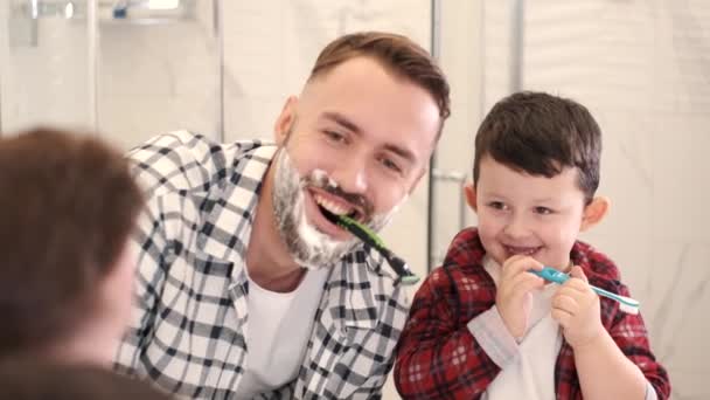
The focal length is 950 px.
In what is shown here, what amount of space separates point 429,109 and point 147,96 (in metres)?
1.24

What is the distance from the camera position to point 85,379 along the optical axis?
319 millimetres

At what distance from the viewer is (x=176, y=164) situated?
46.8 inches

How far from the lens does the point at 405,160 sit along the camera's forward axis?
1176mm

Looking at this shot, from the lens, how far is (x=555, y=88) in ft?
6.19

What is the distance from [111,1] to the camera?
2176mm

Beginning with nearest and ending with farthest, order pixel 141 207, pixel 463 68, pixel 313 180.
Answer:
pixel 141 207, pixel 313 180, pixel 463 68

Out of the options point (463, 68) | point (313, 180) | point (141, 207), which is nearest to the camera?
point (141, 207)

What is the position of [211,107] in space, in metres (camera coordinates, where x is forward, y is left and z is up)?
(2.26, 0.34, 0.22)

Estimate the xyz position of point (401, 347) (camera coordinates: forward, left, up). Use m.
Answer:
(1.29, -0.06, -0.20)

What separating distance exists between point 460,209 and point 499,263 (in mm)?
729

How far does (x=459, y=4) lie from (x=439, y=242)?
0.52 meters

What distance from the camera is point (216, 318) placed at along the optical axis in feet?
3.92

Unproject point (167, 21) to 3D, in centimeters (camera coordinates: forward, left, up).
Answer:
(223, 44, 42)

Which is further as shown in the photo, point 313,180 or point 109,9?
point 109,9

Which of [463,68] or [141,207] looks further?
[463,68]

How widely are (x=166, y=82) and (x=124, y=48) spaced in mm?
124

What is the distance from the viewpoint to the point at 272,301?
1.24 meters

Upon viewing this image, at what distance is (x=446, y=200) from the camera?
6.73ft

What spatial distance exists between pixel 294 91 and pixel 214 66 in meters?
0.20

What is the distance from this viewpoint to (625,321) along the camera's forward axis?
1.23m

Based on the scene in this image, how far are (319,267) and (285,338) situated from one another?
119 millimetres

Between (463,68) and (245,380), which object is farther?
(463,68)
